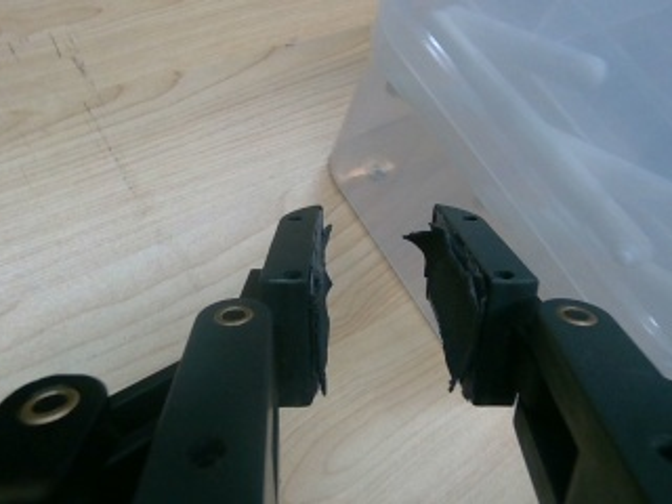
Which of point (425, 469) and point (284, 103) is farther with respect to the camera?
point (284, 103)

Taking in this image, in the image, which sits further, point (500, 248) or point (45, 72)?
point (45, 72)

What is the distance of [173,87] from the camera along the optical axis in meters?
0.26

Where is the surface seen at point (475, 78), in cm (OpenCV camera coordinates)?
(5.0, -6.2, 16.2)

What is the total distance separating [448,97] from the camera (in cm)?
16.5

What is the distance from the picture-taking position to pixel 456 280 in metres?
0.09

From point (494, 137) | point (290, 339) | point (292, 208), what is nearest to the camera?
point (290, 339)

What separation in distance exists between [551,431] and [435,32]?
5.81 inches

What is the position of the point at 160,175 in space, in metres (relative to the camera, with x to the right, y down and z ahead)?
(-0.091, -0.040, 0.239)

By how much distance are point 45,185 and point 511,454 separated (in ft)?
0.87

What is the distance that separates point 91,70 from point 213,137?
77 mm

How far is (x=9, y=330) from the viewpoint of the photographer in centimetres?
19.4

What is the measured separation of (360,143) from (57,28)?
18.7cm

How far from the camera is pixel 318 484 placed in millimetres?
199

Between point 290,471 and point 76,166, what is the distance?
18.0cm

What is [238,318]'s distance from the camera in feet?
0.25

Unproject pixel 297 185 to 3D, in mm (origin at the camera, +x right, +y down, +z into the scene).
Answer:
(-22, -37, 257)

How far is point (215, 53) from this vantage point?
27.9 cm

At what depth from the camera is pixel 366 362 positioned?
0.23 m

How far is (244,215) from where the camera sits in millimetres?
242

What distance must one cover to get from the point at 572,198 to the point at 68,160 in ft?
0.75

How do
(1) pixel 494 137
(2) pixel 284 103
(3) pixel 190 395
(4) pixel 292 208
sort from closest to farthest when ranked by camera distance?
(3) pixel 190 395
(1) pixel 494 137
(4) pixel 292 208
(2) pixel 284 103

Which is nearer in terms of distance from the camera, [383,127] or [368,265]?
[383,127]
